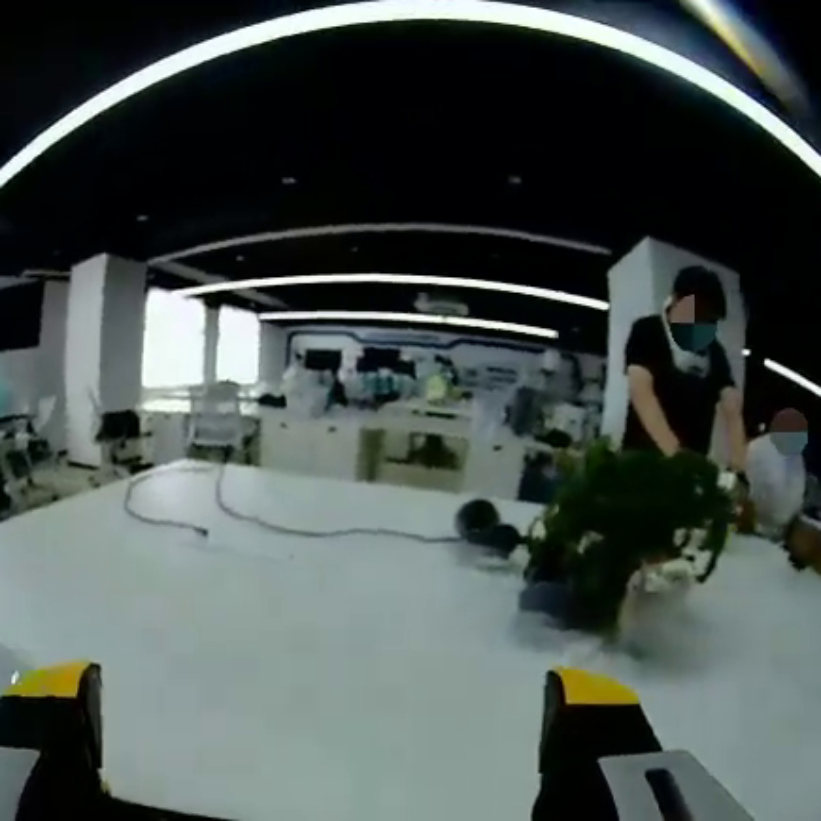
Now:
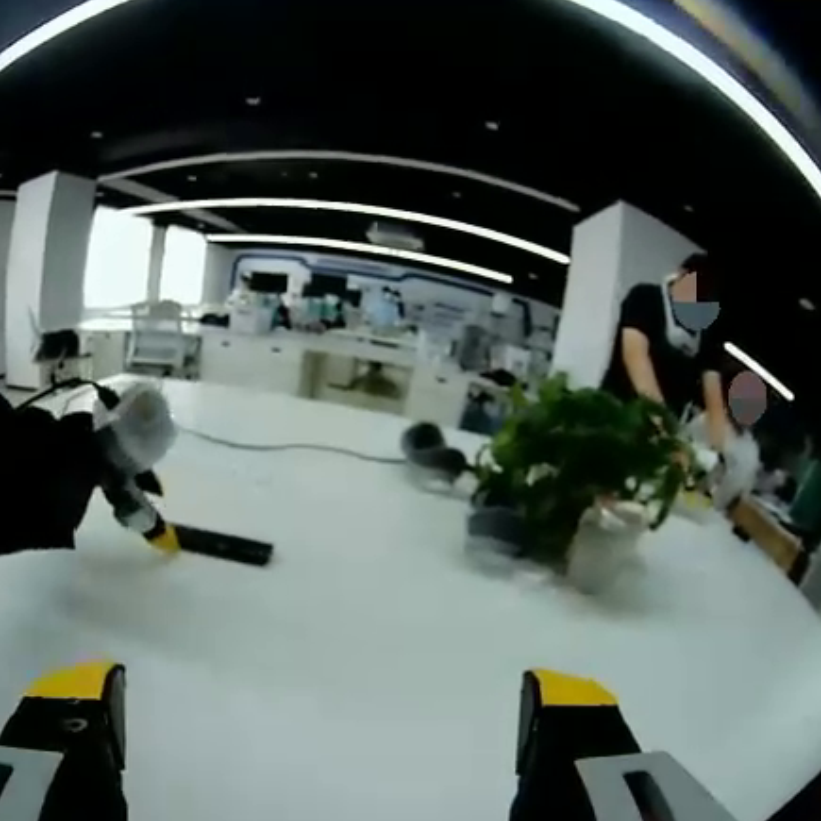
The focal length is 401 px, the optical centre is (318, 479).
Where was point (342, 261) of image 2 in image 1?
[393, 333]
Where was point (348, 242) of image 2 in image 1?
[396, 313]
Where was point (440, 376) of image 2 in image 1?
[496, 444]
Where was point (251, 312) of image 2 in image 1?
[307, 392]
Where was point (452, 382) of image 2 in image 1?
[507, 448]
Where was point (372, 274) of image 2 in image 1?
[423, 344]
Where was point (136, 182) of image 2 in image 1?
[186, 264]
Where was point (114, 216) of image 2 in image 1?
[166, 297]
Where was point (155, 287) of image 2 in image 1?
[212, 368]
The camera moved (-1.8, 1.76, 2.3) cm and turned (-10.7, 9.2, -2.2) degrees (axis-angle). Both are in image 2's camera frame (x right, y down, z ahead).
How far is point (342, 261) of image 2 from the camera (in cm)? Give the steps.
In image 1: (393, 333)
Lens distortion: too large to triangulate
Depth by eye ~ 473.1 cm
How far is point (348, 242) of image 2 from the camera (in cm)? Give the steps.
In image 1: (396, 313)
Lens distortion: too large to triangulate
Depth by eye ~ 460.8 cm
